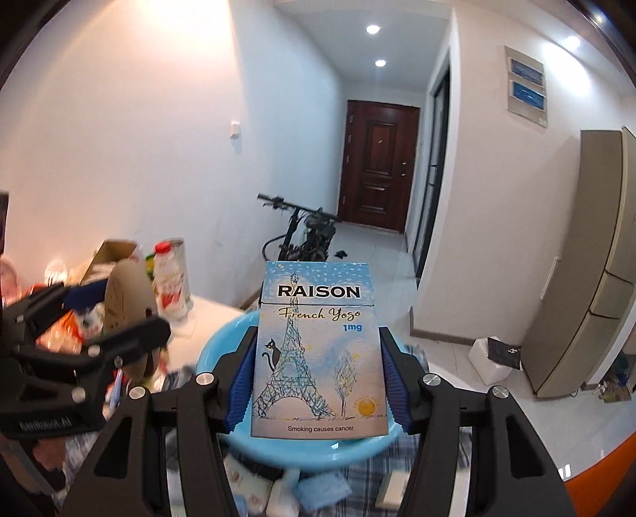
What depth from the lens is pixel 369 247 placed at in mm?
3172

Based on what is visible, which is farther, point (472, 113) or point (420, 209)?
point (420, 209)

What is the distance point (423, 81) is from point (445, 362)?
3359 mm

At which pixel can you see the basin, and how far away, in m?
[223,341], 0.340 m

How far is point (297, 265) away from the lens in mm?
125

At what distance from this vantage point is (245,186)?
4.785 ft

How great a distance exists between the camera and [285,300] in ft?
0.370

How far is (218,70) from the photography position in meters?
0.867

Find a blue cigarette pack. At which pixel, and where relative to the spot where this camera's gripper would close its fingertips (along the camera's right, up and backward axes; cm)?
[318,358], offset (-0.1, -0.1, 3.3)

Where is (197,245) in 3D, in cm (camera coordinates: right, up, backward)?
(-62.6, 12.0, -115.8)

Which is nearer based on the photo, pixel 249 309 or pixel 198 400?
pixel 198 400

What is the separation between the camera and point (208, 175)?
1.105 metres

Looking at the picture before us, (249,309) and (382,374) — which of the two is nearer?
(382,374)

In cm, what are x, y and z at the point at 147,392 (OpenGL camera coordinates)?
(-5.8, -4.3, -6.0)

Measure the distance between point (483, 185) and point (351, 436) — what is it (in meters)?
1.494

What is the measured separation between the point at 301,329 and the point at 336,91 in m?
3.507

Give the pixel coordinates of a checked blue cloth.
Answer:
(393, 459)

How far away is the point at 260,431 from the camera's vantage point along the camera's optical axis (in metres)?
0.078

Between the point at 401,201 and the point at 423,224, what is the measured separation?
3.841 ft

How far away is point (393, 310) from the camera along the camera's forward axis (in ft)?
6.354
